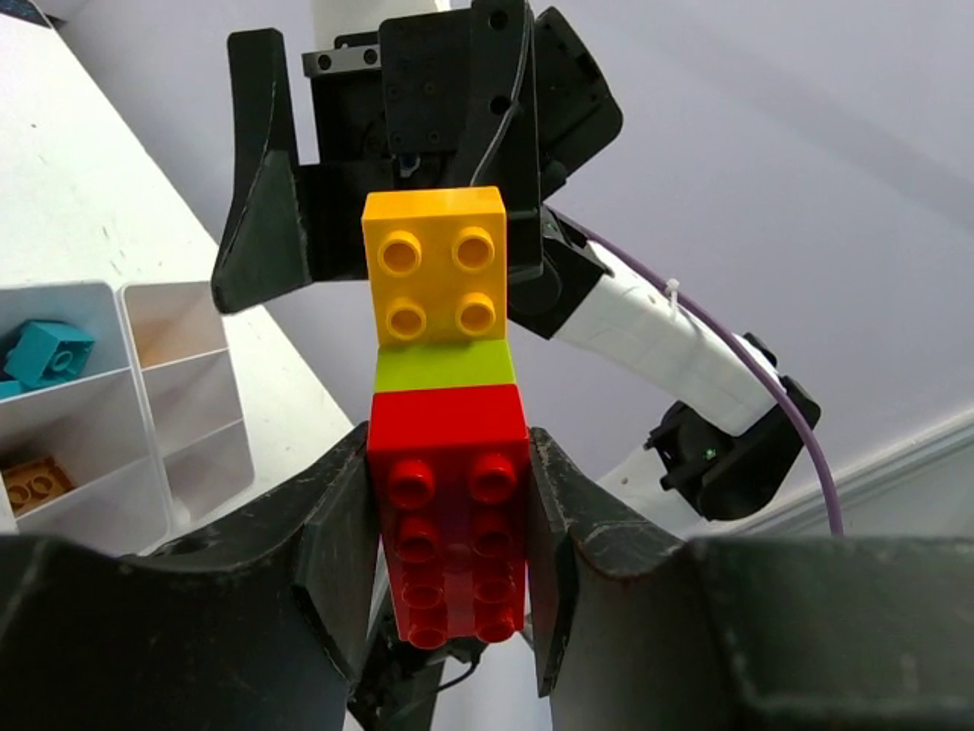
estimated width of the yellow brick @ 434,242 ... 3.1 cm
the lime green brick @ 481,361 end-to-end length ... 3.1 cm
